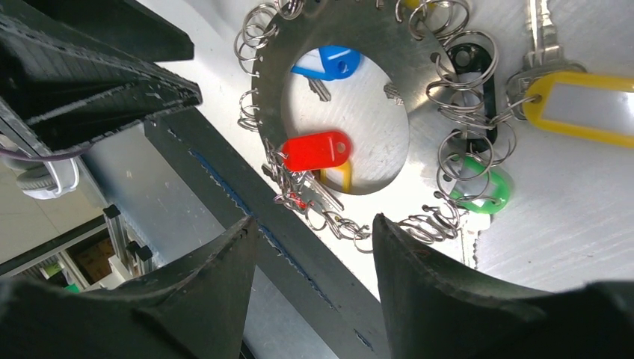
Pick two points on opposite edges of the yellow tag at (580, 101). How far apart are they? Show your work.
True size: about 2.2 cm
Edges: (577, 136), (584, 73)
Size in the image = sqrt((584 - 577)^2 + (136 - 73)^2) = 63 px
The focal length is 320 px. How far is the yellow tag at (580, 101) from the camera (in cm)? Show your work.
Depth = focal length * true size / size in the image = 320 * 2.2 / 63 = 11.2 cm
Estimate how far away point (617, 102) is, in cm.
10.9
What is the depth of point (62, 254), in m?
2.261
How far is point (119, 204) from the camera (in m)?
0.674
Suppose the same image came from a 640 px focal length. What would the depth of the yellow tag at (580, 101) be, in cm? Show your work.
Depth = focal length * true size / size in the image = 640 * 2.2 / 63 = 22.3 cm
